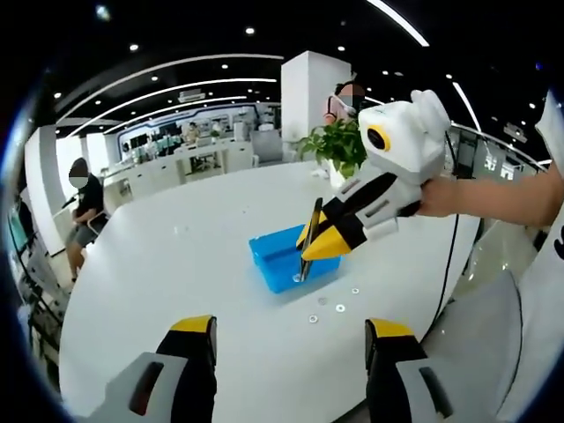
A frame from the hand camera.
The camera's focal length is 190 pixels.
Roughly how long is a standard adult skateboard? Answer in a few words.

About 80 centimetres

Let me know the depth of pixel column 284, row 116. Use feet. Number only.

9.7

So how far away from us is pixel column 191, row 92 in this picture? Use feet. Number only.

10.7

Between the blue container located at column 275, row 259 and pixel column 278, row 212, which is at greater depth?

pixel column 278, row 212

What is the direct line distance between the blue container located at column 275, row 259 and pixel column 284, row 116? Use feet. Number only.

10.9

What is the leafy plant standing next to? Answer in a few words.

A white pillar

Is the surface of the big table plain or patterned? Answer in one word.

Plain

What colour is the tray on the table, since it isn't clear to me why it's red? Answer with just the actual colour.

Blue

